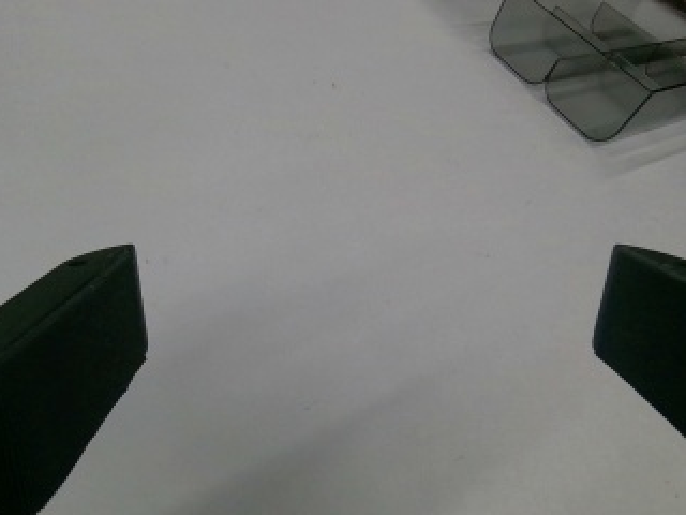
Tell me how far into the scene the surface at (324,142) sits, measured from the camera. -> 24 centimetres or so.
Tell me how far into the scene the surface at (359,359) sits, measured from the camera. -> 18 centimetres or so.
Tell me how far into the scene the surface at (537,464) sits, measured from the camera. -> 17 centimetres or so.
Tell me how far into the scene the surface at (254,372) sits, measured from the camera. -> 16 centimetres or so.
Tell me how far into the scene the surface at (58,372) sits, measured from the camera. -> 7 centimetres or so.
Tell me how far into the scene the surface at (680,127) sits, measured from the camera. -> 34 centimetres or so.
